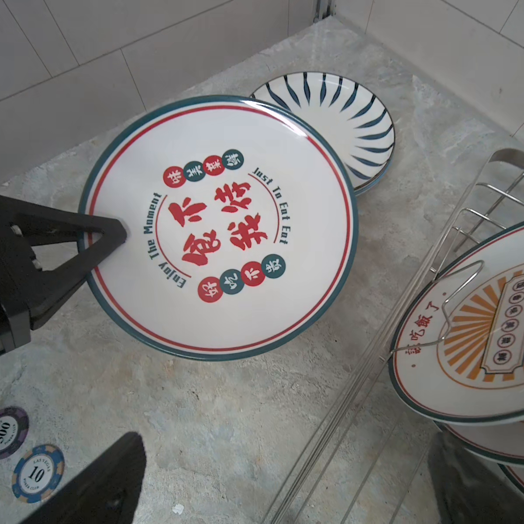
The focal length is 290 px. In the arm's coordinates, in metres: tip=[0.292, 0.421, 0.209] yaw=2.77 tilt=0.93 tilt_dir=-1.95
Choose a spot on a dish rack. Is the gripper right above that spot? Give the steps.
Dish rack: pixel (356, 479)
Going straight down, the gripper lands at: (271, 444)
Offset right in the picture ≈ 0.074 m
Offset up in the picture ≈ -0.026 m
Picture right, in the arm's axes = (cos(yaw), sin(yaw)) = (cos(2.77), sin(2.77)) = (-0.932, 0.363)
Picture up, in the arm's axes = (-sin(yaw), cos(yaw)) = (-0.363, -0.932)
Move = offset right × picture right + offset up × picture up = 0.074 × (-0.932, 0.363) + (-0.026) × (-0.363, -0.932) = (-0.060, 0.051) m
Goal = tip + move = (0.292, 0.421) + (-0.060, 0.051) = (0.232, 0.472) m
Distance to move = √((-0.060)² + 0.051²) = 0.079 m
Lined up (within 0.02 m)? 0.079 ≥ 0.02, so no
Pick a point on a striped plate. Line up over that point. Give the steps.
Striped plate: pixel (330, 101)
Going straight down, the gripper lands at: (271, 444)
Offset right in the picture ≈ 0.080 m
Offset up in the picture ≈ 0.401 m
Picture right, in the arm's axes = (cos(yaw), sin(yaw)) = (cos(2.77), sin(2.77)) = (-0.932, 0.363)
Picture up, in the arm's axes = (-sin(yaw), cos(yaw)) = (-0.363, -0.932)
Move = offset right × picture right + offset up × picture up = 0.080 × (-0.932, 0.363) + 0.401 × (-0.363, -0.932) = (-0.220, -0.345) m
Goal = tip + move = (0.292, 0.421) + (-0.220, -0.345) = (0.072, 0.076) m
Distance to move = √((-0.220)² + (-0.345)²) = 0.409 m
Already lined up (within 0.02 m)? 0.409 ≥ 0.02, so no
